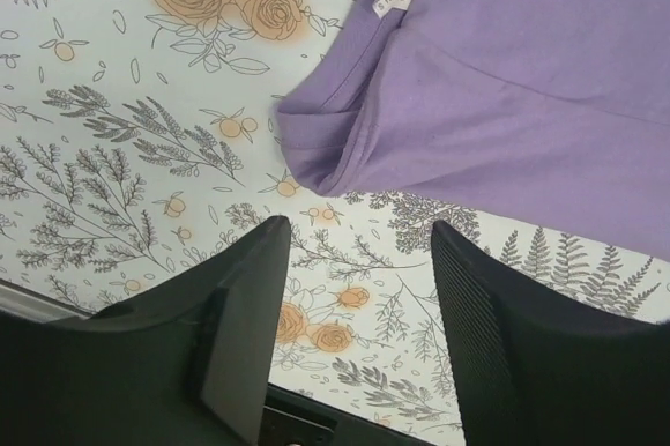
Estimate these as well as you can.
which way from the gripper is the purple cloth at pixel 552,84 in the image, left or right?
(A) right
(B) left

(A)

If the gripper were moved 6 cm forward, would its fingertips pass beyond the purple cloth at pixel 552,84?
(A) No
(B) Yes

(A)

